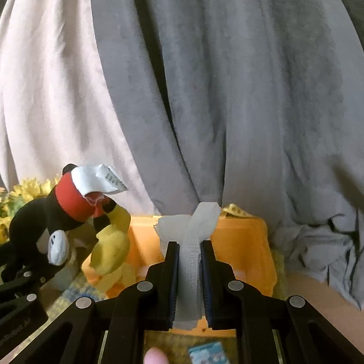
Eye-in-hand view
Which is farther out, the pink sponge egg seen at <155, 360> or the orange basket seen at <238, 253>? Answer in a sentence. Checking the pink sponge egg seen at <155, 360> against the orange basket seen at <238, 253>, the farther from the camera turns out to be the orange basket.
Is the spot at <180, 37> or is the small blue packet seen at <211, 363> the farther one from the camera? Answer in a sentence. Depth comparison of the spot at <180, 37> and the small blue packet seen at <211, 363>: the farther is the spot at <180, 37>.
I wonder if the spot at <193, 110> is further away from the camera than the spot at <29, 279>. yep
